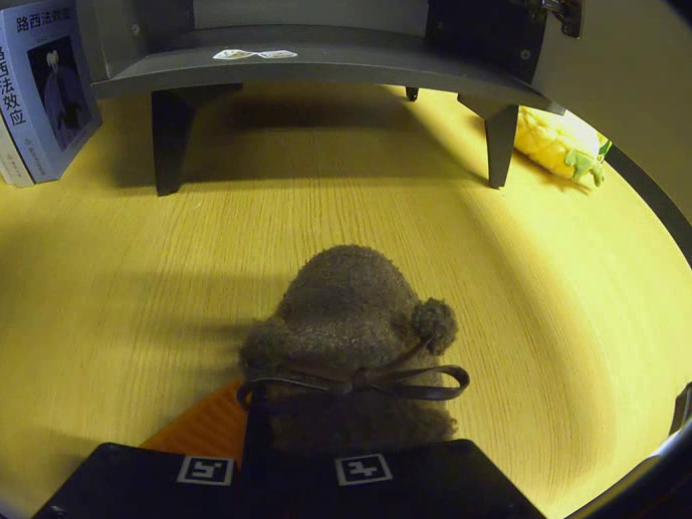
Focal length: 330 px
How far is the pale wood-grain table at x=41, y=294 to point x=91, y=29? Tell me briefly.

Looks like 8.2 in.

